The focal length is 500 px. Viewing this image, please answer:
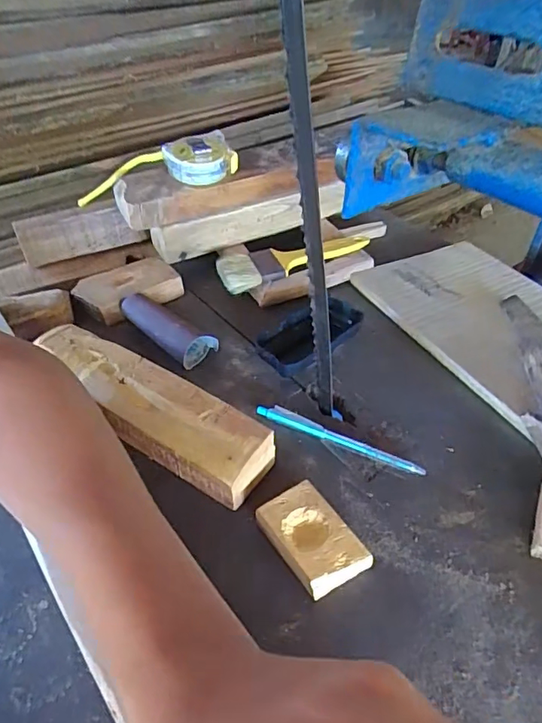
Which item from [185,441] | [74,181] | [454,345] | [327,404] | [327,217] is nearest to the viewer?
[185,441]

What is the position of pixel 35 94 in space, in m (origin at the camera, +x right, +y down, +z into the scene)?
(-0.639, -0.725, 1.367)

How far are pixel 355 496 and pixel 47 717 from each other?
22.5 cm

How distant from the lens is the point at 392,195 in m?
0.282

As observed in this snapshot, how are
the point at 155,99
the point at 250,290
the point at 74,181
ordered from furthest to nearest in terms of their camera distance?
the point at 155,99
the point at 74,181
the point at 250,290

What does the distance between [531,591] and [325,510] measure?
0.137 meters

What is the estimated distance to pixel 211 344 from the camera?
476 mm

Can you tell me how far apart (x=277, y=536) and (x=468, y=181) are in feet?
0.776

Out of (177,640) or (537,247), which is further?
(537,247)

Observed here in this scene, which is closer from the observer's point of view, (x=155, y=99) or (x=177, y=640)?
(x=177, y=640)

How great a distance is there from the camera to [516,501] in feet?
1.199

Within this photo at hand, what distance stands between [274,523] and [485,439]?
19.4cm

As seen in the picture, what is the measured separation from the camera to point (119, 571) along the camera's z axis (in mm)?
212

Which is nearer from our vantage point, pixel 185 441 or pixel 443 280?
pixel 185 441

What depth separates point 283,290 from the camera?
21.11 inches

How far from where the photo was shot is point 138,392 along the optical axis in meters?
0.389

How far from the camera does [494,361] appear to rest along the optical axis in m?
0.454

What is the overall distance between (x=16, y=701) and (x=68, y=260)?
434 mm

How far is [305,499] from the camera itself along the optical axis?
1.133ft

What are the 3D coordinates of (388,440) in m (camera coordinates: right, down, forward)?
(0.096, 0.065, 0.409)

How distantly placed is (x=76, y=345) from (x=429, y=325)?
1.072ft

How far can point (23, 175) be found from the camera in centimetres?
136.7

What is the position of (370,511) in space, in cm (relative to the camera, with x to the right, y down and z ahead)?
(7.1, 10.7, 35.8)
